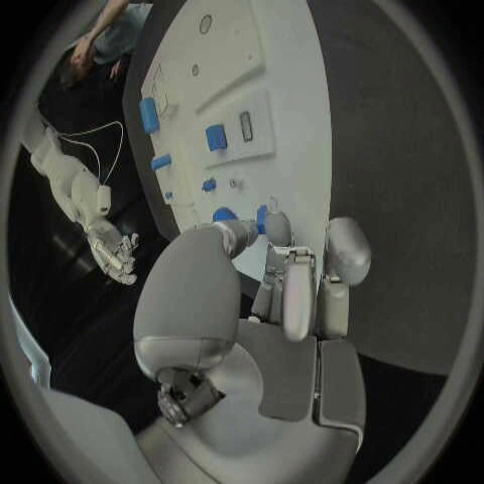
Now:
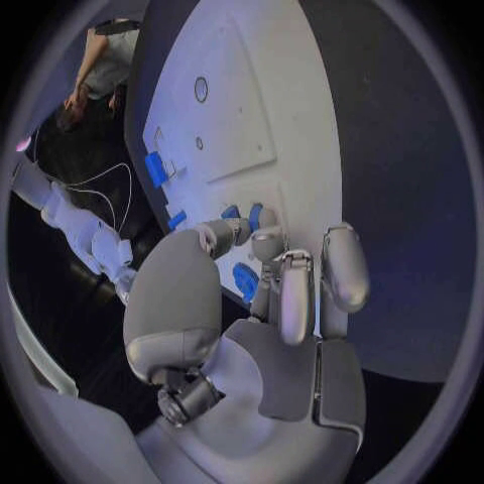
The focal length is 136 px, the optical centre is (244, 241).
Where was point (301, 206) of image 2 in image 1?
[289, 111]
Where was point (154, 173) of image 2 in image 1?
[146, 119]
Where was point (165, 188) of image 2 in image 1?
[154, 137]
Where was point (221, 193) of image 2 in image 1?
[208, 119]
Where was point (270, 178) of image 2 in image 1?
[259, 89]
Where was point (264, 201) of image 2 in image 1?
[251, 110]
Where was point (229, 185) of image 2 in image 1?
[217, 107]
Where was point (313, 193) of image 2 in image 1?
[301, 96]
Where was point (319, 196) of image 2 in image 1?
[307, 98]
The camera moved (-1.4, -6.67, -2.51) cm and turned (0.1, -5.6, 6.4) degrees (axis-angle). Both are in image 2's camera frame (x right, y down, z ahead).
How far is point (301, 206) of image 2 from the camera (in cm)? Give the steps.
Same point in image 1: (289, 111)
Lens distortion: too large to triangulate
Depth by eye: about 11.3 cm
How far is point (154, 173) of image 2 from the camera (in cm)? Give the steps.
Same point in image 1: (146, 119)
Lens distortion: too large to triangulate
Depth by eye: about 23.3 cm
